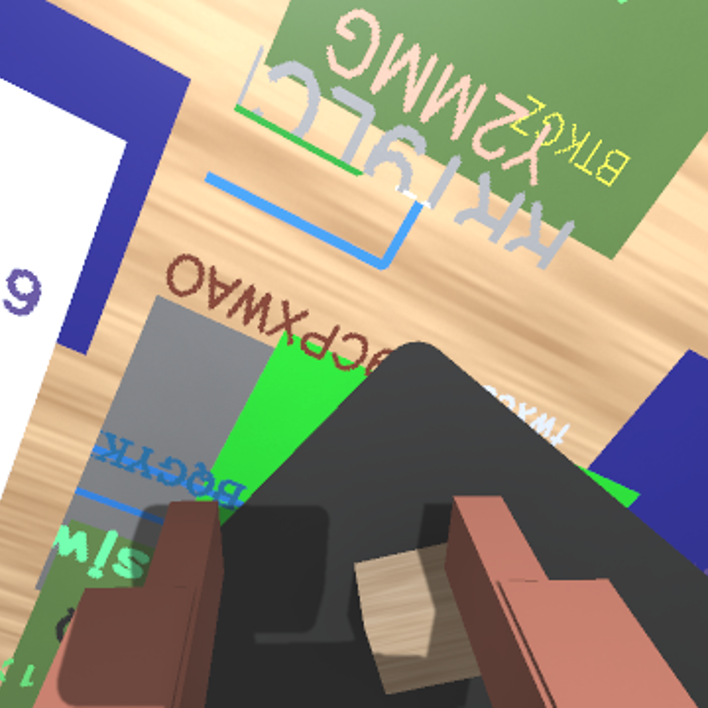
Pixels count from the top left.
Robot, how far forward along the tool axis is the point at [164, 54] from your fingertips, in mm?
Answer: It's 19 millimeters.
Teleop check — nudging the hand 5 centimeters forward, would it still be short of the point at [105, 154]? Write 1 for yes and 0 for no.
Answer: 0
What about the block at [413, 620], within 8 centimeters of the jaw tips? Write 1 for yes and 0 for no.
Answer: 1
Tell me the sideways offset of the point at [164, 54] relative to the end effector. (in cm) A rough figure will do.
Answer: For the point at [164, 54]: 4 centimeters to the left.
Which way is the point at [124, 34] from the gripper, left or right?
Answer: My answer: left.
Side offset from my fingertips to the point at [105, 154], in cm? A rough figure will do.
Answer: About 5 centimeters to the left, I think.
